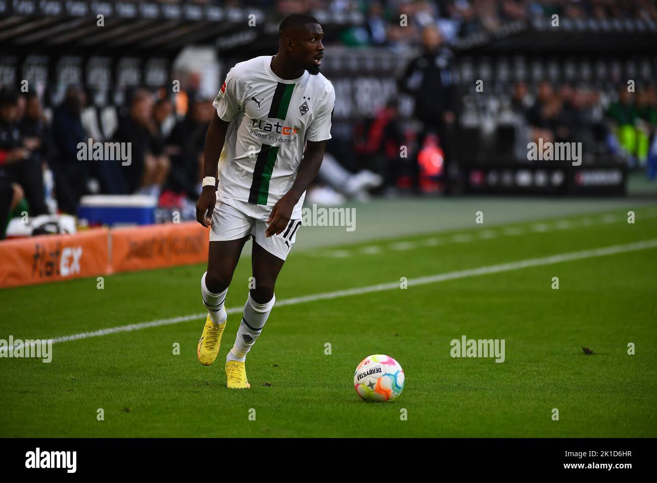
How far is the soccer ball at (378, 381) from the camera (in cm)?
653.5
